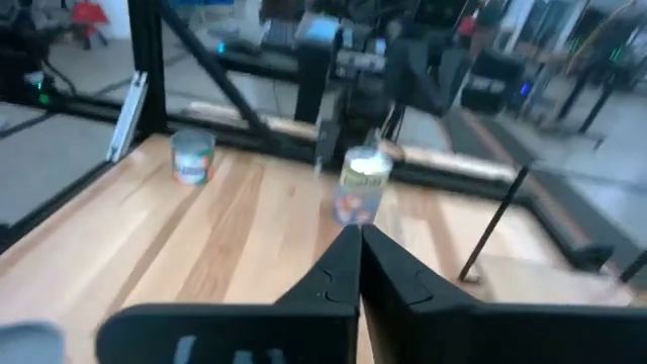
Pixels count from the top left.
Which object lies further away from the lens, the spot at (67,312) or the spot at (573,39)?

spot at (573,39)

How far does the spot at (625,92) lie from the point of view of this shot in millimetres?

3680

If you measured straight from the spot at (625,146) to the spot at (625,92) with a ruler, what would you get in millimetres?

609

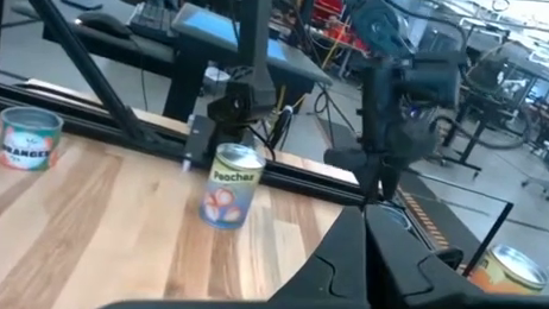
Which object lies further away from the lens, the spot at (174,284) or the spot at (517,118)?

spot at (517,118)

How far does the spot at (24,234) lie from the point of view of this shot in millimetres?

413

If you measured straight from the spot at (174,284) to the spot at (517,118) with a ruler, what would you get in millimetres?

5324

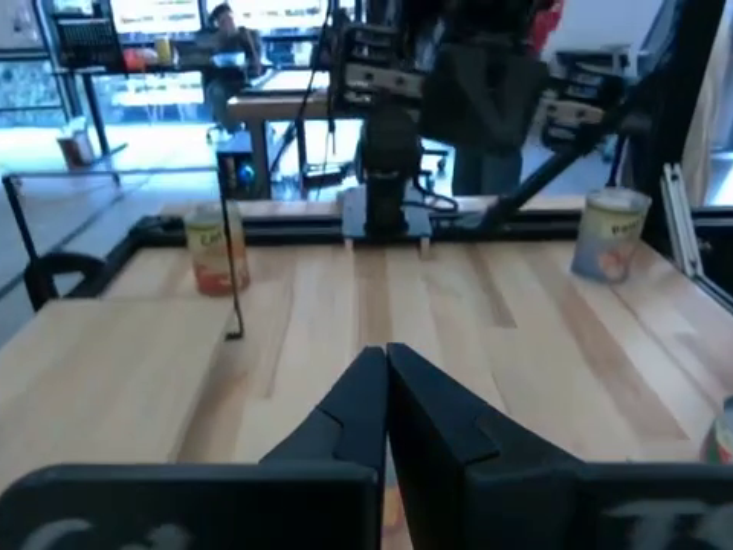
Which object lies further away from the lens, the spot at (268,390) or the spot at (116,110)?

spot at (116,110)

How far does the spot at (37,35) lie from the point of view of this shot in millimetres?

3455

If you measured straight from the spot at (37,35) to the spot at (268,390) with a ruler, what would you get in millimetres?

4230

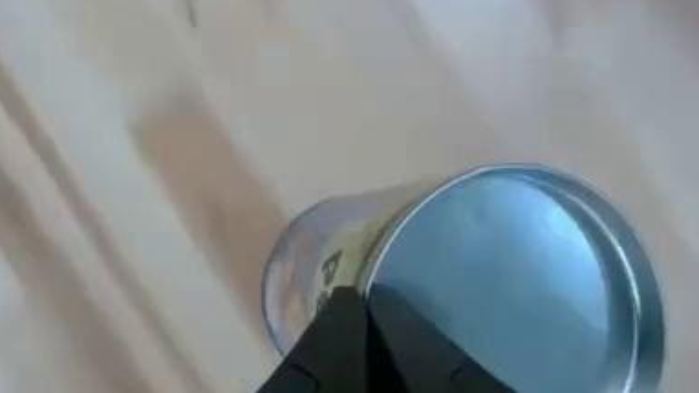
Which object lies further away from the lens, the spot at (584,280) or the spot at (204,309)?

spot at (204,309)

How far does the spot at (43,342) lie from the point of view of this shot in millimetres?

251

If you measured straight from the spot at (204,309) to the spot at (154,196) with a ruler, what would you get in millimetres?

52

